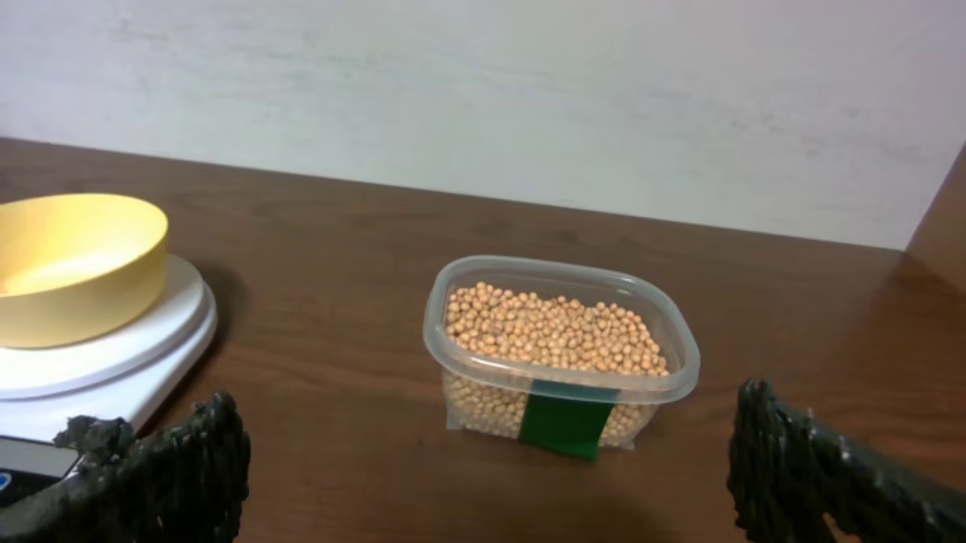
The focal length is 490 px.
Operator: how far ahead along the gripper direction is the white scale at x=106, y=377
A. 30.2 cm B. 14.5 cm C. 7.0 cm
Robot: B
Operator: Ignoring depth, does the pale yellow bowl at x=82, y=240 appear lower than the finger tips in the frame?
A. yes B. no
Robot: B
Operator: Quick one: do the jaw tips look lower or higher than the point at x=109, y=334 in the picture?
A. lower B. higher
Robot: A
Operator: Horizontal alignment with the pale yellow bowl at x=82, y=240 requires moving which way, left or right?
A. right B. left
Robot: B
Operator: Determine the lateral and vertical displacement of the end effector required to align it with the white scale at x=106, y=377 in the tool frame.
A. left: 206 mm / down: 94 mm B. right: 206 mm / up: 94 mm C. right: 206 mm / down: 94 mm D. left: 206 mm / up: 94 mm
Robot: A
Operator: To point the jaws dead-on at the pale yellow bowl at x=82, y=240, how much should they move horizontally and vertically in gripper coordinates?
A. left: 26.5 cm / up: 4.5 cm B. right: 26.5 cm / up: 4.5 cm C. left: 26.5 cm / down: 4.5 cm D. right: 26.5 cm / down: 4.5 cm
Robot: C
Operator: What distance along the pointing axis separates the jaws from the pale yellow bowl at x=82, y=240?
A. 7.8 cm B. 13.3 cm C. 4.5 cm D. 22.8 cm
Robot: D
